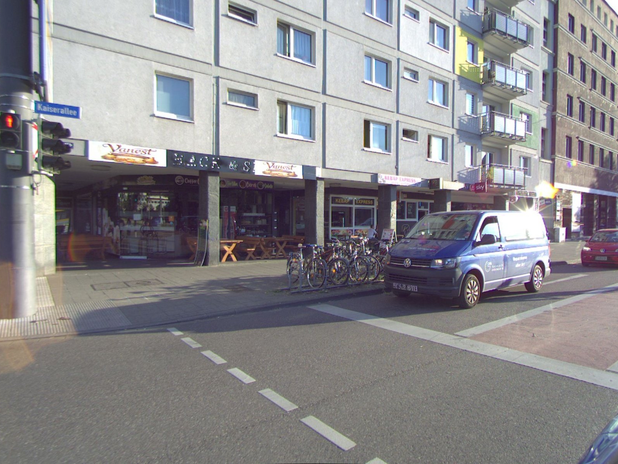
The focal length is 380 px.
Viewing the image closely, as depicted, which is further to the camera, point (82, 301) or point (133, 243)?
point (133, 243)

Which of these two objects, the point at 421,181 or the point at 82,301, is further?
the point at 421,181

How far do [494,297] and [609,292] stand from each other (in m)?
2.83

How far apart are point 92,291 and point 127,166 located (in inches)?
221

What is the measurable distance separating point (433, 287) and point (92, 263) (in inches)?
427

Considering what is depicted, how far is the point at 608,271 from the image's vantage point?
1271 centimetres

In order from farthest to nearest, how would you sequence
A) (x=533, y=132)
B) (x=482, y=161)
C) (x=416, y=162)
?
1. (x=533, y=132)
2. (x=482, y=161)
3. (x=416, y=162)

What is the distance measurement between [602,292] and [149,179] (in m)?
14.4

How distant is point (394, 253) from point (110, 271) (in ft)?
26.0

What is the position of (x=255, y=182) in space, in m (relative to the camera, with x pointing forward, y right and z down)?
(16.20, -2.27, -2.01)

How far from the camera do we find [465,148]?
818 inches

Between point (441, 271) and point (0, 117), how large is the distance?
7.66 meters

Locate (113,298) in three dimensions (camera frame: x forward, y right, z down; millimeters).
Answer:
(7585, -3813, 1245)

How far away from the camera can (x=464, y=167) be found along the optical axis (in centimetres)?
2081

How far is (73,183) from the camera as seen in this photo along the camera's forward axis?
19.4 m

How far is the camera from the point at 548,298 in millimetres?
8119

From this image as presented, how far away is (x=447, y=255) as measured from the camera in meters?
7.23

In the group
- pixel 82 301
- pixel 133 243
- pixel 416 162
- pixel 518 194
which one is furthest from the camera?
pixel 518 194

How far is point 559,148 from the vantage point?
27.9 metres

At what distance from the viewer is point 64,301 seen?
7.32 meters

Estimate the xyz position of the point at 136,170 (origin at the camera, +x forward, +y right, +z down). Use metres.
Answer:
(13.62, -6.05, -2.09)

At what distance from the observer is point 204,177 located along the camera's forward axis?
12736 mm

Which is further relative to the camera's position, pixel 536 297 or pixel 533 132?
pixel 533 132
